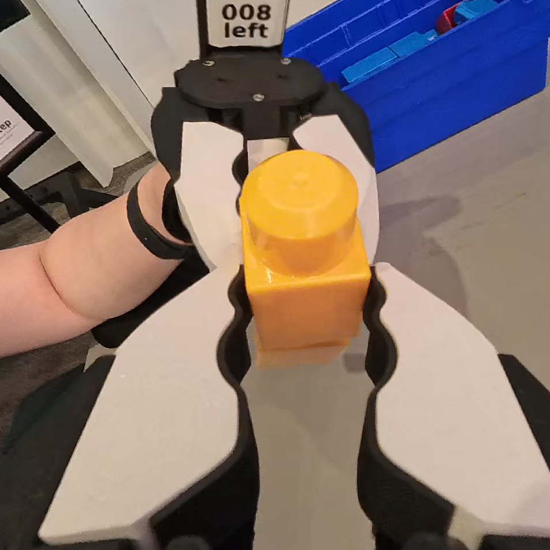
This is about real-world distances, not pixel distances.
> Please give distance of pixel (487, 310) from pixel (416, 419).
268mm
> Pixel (416, 419) is how far from the camera?
76mm
> At what distance from the camera does pixel (522, 180) appear?
376mm
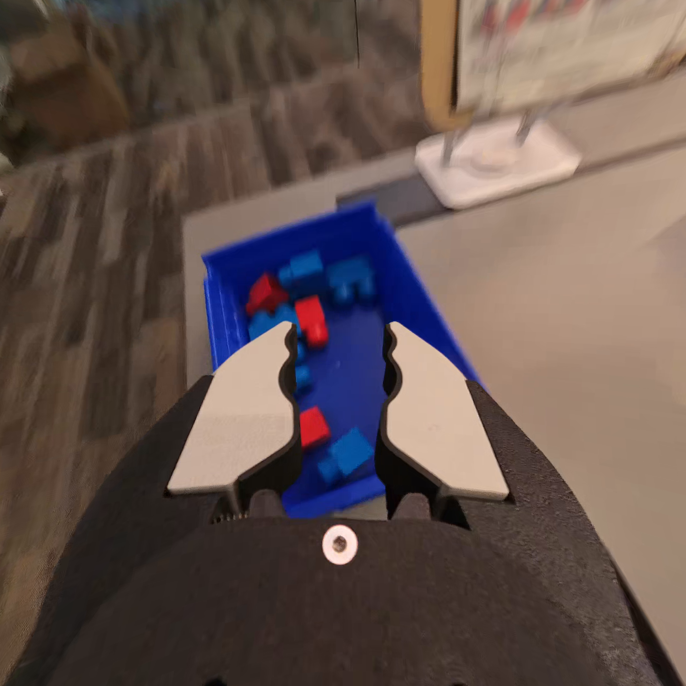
> Please give distance of pixel (392, 59) from pixel (632, 669).
3080mm
> Pixel (199, 58) is how far from the camera?
2694mm
> At what distance from the camera does pixel (157, 168) appear?
1939mm
